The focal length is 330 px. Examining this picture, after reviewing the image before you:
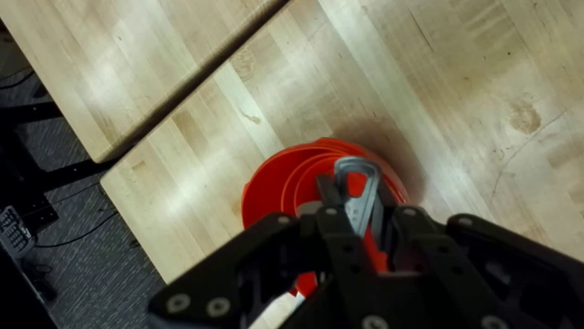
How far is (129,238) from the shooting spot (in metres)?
2.199

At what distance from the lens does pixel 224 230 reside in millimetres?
410

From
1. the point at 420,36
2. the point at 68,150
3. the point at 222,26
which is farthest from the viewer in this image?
the point at 68,150

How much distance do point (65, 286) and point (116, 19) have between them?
3.057 meters

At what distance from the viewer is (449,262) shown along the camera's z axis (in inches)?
3.64

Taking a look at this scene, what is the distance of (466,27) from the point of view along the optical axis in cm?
25.1

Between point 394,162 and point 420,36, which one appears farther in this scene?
point 394,162

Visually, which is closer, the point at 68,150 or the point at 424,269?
the point at 424,269

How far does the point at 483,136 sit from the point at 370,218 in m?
0.161

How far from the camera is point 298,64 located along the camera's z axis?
0.313 meters

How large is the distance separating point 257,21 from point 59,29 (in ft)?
0.943

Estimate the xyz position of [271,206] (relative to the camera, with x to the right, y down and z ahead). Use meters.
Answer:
(-0.018, 0.037, 0.293)

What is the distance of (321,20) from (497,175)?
0.643ft

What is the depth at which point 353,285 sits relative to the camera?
8.1cm

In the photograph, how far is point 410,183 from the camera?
30.1 centimetres

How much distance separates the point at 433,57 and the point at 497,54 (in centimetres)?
4.4

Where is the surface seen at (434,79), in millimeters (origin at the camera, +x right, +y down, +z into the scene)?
(114, -69, 270)

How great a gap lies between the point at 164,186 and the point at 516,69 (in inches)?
15.36

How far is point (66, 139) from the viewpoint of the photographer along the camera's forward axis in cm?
217.7

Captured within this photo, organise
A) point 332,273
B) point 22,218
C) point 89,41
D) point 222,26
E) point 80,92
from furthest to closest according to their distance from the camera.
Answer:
point 22,218, point 80,92, point 89,41, point 222,26, point 332,273

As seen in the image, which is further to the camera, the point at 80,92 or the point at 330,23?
the point at 80,92

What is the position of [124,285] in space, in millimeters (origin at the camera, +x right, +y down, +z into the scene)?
(-1178, 851, 2354)

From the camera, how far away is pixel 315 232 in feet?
0.400
